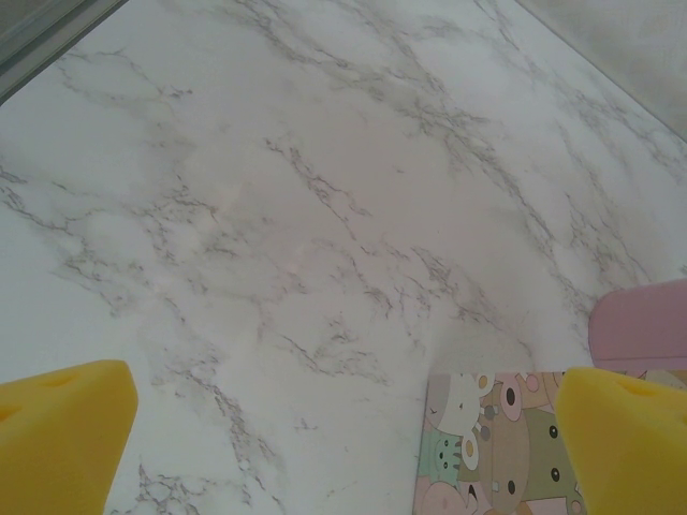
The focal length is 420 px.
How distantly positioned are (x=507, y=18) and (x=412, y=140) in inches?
8.35

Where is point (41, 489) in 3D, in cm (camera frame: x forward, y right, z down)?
(6.8, -5.0, 3.8)

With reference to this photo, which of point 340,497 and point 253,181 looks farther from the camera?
point 253,181

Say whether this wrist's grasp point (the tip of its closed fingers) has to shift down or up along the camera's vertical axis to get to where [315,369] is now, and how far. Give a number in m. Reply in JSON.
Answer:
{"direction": "down", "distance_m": 0.046}

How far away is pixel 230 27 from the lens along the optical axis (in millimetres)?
330

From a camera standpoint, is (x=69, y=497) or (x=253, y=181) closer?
(x=69, y=497)

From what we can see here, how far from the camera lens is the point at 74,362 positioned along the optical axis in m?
0.238

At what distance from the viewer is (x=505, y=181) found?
0.381 metres

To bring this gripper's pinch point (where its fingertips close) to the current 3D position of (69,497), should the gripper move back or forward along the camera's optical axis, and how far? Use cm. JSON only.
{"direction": "back", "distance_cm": 2.0}

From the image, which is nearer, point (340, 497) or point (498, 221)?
point (340, 497)

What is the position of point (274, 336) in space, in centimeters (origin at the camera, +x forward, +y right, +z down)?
(27.9, -4.5, 5.3)

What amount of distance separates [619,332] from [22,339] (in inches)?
16.68

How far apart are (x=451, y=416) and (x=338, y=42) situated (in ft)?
1.025

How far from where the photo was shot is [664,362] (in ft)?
1.002

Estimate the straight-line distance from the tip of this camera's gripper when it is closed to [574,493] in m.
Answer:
0.153

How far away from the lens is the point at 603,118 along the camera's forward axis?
45.3 centimetres

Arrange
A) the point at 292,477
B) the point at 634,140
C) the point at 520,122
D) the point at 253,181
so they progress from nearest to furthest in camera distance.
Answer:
1. the point at 292,477
2. the point at 253,181
3. the point at 520,122
4. the point at 634,140

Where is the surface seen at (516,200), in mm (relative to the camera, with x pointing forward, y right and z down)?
(380, 160, -52)

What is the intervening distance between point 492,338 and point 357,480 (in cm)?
14.9

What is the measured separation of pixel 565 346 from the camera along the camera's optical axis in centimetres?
35.5

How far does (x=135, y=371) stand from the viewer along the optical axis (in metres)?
0.247

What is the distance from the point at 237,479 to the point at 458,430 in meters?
0.138

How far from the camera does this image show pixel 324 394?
0.279 m

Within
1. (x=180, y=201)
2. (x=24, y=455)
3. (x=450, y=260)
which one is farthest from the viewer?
(x=450, y=260)

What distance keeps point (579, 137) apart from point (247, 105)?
1.112 feet

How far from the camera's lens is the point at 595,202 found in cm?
41.4

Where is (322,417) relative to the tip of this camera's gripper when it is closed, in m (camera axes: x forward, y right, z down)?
(0.179, -0.013, 0.076)
